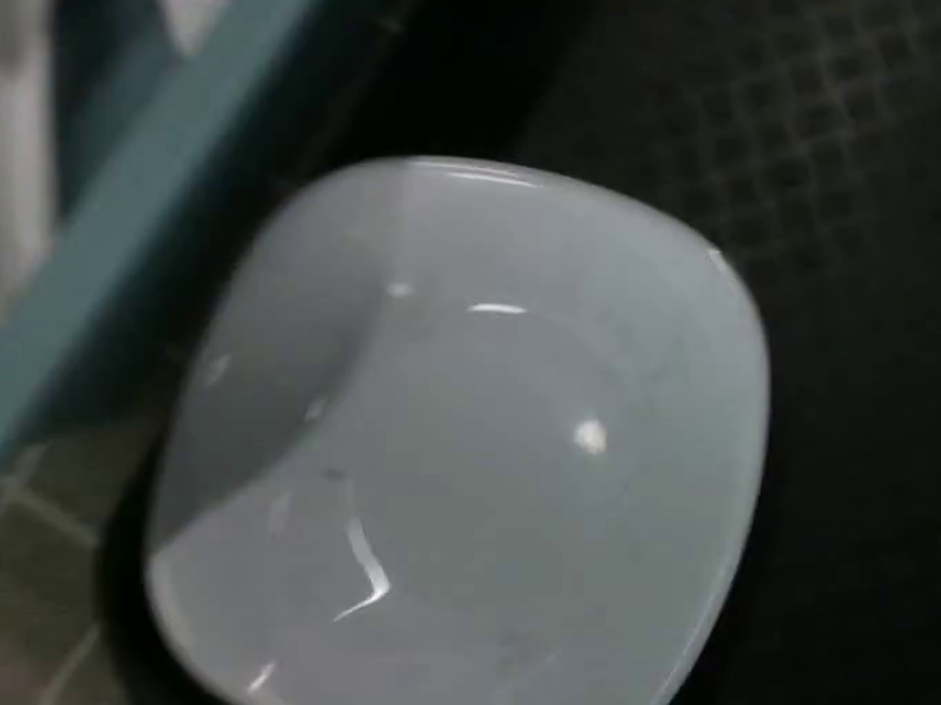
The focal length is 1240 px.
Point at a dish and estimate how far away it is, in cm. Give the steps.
Position in the image: (459, 479)
Edge pixels: (190, 382), (737, 558)
Span in pixels = sqrt((737 - 190)^2 + (558 - 382)^2) = 575 px
Physical span ≈ 13.4 cm
Distance from the camera = focal length * physical span / span in pixels = 1240 * 13.4 / 575 = 28.9 cm
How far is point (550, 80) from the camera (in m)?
0.311
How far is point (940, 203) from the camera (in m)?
0.293
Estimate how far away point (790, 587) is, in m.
0.283
